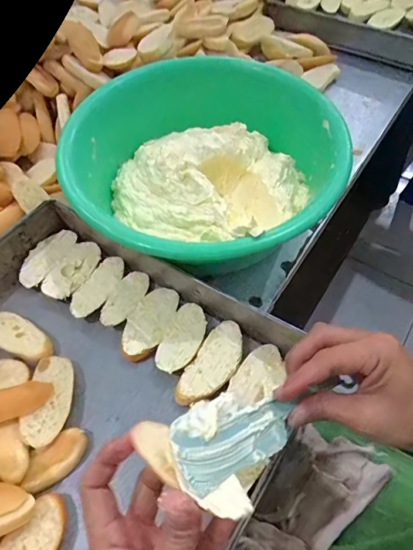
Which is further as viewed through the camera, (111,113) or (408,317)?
(408,317)

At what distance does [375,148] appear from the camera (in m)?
0.621

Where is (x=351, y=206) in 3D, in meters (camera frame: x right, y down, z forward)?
(0.468, -0.221, 1.344)

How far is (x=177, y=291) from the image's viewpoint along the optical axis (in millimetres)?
471

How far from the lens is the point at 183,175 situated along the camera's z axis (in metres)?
0.470

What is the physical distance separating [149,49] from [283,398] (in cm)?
51.8

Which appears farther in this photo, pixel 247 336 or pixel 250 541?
pixel 247 336

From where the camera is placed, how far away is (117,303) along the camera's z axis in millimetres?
460

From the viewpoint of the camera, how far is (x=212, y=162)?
48.5 cm

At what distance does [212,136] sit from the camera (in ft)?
1.604

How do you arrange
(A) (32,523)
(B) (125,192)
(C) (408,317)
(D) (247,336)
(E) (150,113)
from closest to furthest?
(A) (32,523)
(D) (247,336)
(B) (125,192)
(E) (150,113)
(C) (408,317)

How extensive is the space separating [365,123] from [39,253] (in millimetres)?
514

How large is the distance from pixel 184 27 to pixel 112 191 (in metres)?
0.311

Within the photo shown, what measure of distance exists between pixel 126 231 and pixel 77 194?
2.85 inches

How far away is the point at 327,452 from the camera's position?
1.266 ft

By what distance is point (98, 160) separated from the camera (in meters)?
0.506

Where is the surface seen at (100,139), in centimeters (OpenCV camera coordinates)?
(-13.0, -16.7, 51.0)

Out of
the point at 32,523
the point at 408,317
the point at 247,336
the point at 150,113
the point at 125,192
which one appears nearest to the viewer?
the point at 32,523

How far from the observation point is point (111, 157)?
1.737 ft

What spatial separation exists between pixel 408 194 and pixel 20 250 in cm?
121.2

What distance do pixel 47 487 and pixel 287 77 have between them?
1.697 ft

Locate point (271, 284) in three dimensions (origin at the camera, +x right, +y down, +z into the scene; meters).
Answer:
(0.077, 0.011, 0.488)

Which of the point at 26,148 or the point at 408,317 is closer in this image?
the point at 26,148
